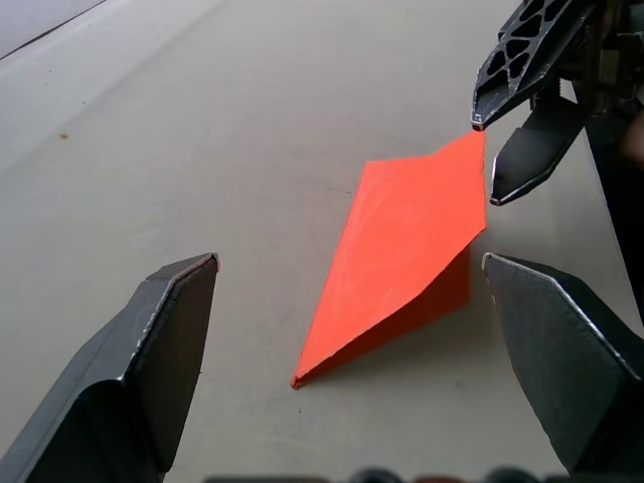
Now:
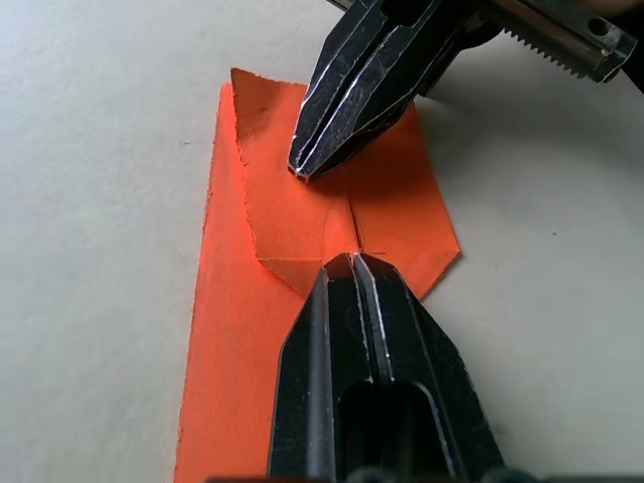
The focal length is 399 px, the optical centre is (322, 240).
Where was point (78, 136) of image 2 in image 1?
[277, 176]
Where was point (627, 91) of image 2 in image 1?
[604, 242]
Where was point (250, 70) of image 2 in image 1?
[374, 161]
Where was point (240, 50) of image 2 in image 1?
[371, 145]
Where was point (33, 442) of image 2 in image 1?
[255, 323]
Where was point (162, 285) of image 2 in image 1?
[314, 272]
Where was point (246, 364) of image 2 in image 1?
[350, 322]
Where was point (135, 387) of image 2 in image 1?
[298, 316]
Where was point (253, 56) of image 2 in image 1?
[377, 152]
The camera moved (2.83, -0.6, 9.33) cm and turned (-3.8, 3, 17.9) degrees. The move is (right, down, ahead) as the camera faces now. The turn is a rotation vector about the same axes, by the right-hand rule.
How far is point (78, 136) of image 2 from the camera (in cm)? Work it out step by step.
Same point in image 1: (277, 176)
Lens distortion: small
Without the rotation = (277, 176) rotated by (3.8, -3, -17.9) degrees = (233, 169)
Parallax in x = 233 - 78 = 155 px
Pixels from centre = 233 - 322 = -89 px
Depth = (focal length * move right - pixels from centre * move ahead) / parallax = (399 * 2.83 - (-89) * 9.33) / 155 = (1129.17 - (-830.37)) / 155 = 1959.54 / 155 = 12.6 cm
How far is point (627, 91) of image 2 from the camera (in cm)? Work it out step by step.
Same point in image 1: (604, 242)
Lens distortion: small
Without the rotation = (604, 242) rotated by (3.8, -3, -17.9) degrees = (560, 135)
Parallax in x = 560 - 627 = -67 px
Pixels from centre = 560 - 322 = 238 px
Depth = (focal length * move right - pixels from centre * move ahead) / parallax = (399 * 2.83 - 238 * 9.33) / (-67) = (1129.17 - 2220.54) / (-67) = -1091.37 / (-67) = 16.3 cm
